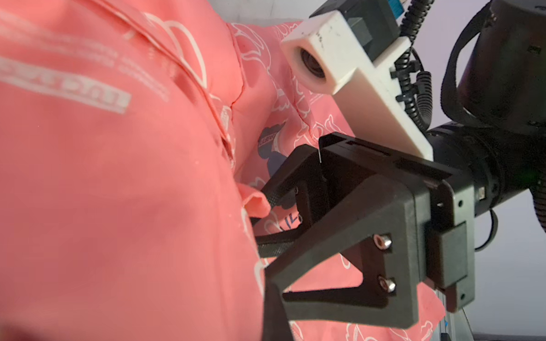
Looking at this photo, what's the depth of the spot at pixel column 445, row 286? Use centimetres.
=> 14.5 cm
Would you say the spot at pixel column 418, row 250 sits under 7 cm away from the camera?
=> No
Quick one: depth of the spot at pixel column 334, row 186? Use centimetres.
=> 17.9 cm
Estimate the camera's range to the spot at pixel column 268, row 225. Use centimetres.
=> 20.2 cm
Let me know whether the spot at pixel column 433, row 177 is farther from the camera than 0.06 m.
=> Yes
